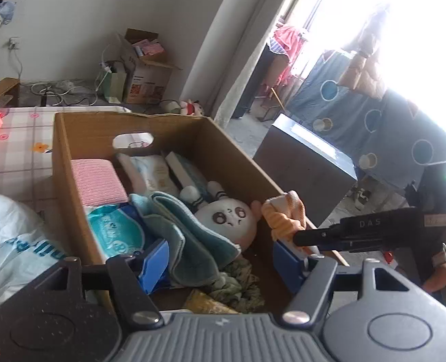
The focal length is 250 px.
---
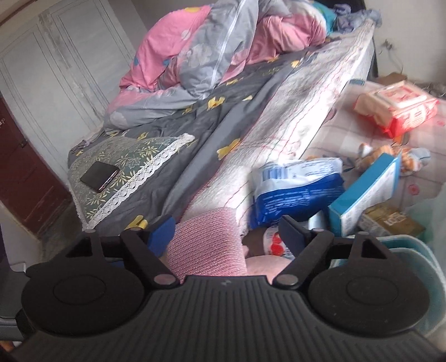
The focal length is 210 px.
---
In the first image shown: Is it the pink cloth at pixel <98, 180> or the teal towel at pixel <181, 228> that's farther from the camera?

the pink cloth

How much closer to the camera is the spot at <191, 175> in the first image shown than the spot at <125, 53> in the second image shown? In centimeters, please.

168.9cm

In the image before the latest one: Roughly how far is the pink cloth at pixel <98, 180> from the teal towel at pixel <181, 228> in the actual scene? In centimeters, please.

15.7cm

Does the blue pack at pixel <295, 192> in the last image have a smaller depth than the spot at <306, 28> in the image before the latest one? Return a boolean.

true

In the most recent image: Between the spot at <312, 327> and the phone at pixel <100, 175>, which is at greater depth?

the phone at pixel <100, 175>

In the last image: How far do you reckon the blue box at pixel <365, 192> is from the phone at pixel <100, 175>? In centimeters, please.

52.5cm

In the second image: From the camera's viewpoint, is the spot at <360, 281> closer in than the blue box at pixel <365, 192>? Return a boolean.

true

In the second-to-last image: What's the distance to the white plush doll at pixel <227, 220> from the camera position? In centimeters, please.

34.7cm

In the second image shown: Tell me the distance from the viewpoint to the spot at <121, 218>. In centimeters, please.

34.9cm

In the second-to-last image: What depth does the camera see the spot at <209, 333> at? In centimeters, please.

5.4cm

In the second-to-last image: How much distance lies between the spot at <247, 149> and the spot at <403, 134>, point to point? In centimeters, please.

136.0cm

